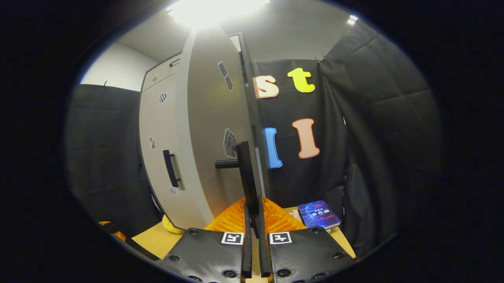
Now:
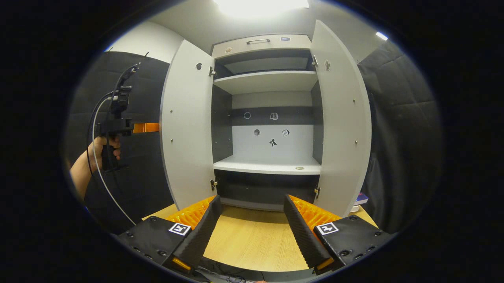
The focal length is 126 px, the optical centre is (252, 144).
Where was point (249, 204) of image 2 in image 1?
hidden
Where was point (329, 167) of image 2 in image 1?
hidden
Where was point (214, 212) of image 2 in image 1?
on the gripper
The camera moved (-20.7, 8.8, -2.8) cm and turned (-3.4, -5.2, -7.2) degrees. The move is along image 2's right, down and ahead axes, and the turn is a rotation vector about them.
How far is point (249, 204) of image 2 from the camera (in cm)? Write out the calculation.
In image 1: hidden, so can't triangulate
Estimated depth ≈ 54.1 cm
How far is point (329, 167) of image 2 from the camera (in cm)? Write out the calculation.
In image 1: hidden, so can't triangulate
Estimated depth ≈ 33.2 cm
